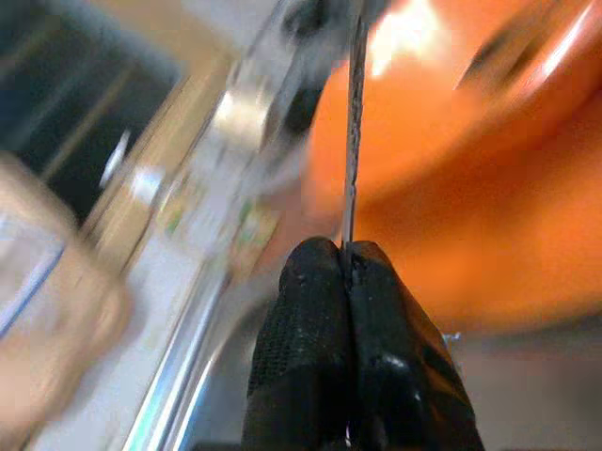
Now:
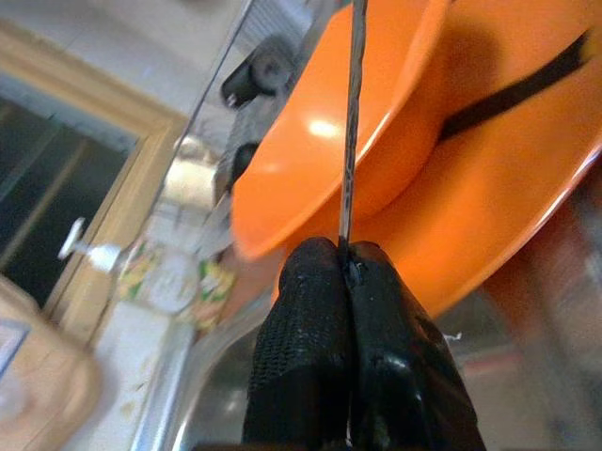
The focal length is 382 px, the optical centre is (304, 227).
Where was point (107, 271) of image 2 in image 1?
[147, 197]
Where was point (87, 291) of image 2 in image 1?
[125, 217]
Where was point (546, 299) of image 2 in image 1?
out of view
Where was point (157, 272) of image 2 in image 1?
[198, 207]
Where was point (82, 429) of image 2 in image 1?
[110, 352]
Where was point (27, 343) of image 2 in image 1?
[63, 262]
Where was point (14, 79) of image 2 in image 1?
out of view
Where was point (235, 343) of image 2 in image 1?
[273, 294]
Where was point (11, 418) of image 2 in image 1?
[45, 331]
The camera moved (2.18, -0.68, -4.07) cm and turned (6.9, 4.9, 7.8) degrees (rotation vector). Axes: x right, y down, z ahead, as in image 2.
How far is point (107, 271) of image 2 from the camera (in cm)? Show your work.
In image 1: (147, 197)
Lens distortion: small
Without the rotation = (147, 197) rotated by (-6.9, -4.9, -7.8) degrees = (108, 267)
Shift in y = 267 - 271 = -4 px, too small to triangulate
Estimated depth ≈ 41.5 cm
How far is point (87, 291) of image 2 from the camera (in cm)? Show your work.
In image 1: (125, 217)
Lens distortion: small
Without the rotation = (125, 217) rotated by (-6.9, -4.9, -7.8) degrees = (85, 292)
Shift in x = 85 - 87 = -2 px, too small to triangulate
Estimated depth ≈ 49.8 cm
